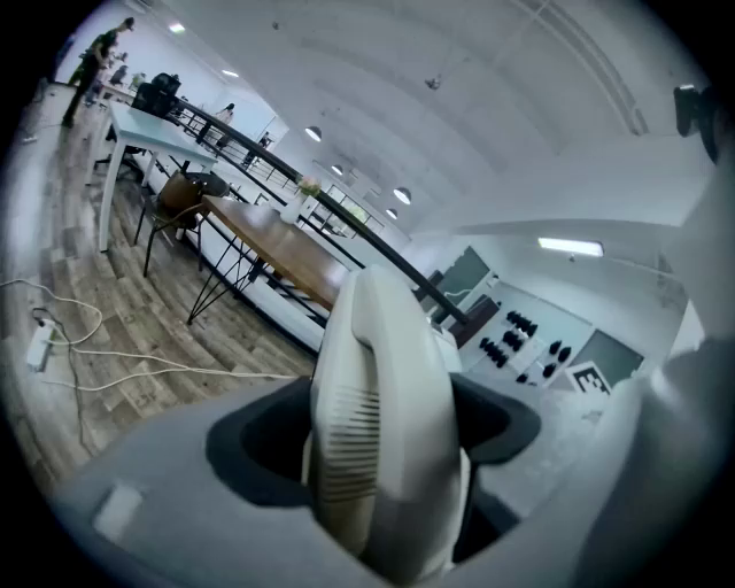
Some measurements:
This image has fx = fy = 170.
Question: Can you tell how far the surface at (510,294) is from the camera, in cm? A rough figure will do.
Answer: approx. 390 cm

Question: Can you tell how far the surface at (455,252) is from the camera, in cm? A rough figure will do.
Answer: approx. 431 cm

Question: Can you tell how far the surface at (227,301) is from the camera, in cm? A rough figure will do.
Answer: approx. 133 cm

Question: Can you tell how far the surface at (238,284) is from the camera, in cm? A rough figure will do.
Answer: approx. 144 cm

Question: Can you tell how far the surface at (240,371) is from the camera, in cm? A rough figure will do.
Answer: approx. 100 cm

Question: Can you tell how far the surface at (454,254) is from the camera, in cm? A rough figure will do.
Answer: approx. 432 cm

